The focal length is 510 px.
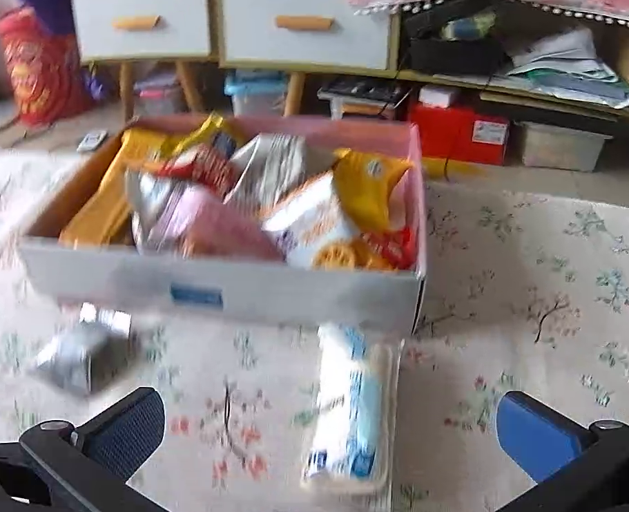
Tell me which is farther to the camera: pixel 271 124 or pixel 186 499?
pixel 271 124

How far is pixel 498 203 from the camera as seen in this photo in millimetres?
402

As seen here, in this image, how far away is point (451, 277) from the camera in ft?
1.09

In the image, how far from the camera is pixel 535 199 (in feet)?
1.34

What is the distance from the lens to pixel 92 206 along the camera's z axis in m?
0.33

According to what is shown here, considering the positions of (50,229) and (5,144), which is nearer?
(50,229)

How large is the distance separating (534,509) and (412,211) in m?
0.28

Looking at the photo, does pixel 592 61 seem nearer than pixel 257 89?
Yes

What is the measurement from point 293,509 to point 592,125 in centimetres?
109.9

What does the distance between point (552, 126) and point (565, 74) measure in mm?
142

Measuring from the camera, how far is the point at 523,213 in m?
0.39

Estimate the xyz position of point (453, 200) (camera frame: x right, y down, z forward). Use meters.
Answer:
(0.112, -0.046, 0.403)

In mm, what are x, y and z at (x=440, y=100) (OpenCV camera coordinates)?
(272, -339, 1059)

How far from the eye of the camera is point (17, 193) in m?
0.43

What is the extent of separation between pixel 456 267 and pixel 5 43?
144.7 cm

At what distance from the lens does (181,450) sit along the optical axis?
22.9 cm

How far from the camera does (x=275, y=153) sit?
31.8 centimetres

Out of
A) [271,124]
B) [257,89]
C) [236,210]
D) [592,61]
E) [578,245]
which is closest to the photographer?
[236,210]

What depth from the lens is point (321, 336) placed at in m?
0.27

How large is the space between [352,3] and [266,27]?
0.19 meters

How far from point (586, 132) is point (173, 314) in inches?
41.34

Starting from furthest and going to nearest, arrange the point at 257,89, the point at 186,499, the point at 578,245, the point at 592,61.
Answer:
the point at 257,89 → the point at 592,61 → the point at 578,245 → the point at 186,499

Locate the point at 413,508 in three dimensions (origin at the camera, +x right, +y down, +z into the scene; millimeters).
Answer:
(44, 113, 207)
